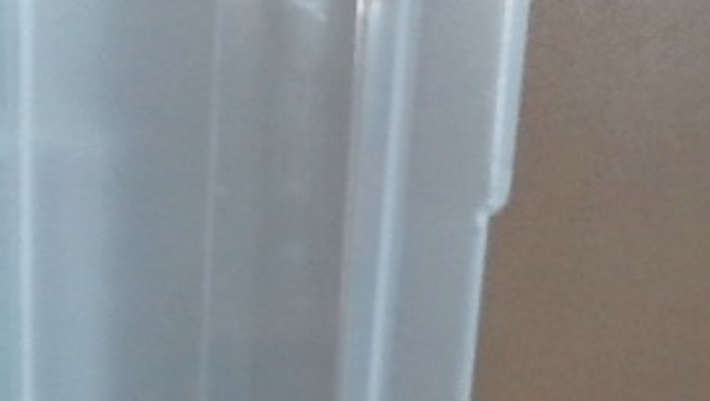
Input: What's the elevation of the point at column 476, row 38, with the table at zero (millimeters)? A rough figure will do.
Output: 0
